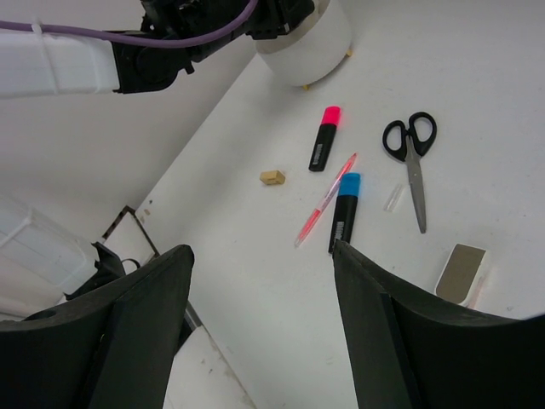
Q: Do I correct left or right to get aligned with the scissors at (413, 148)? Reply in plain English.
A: With respect to the fingers, the scissors at (413, 148) is located on the right.
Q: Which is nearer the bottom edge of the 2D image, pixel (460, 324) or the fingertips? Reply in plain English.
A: Pixel (460, 324) is nearer the bottom of the 2D image than the fingertips.
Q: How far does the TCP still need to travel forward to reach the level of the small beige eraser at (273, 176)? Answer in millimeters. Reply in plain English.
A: Only counting the approach direction, the small beige eraser at (273, 176) is forward of the fingertip plane by 272 mm.
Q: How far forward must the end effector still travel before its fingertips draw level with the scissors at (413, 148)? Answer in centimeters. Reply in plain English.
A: The forward offset of the scissors at (413, 148) from the gripper's fingertips along the gripper's axis is 22.6 cm.
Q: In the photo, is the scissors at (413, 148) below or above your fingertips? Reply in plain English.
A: The scissors at (413, 148) appears above the fingertips in the photo.
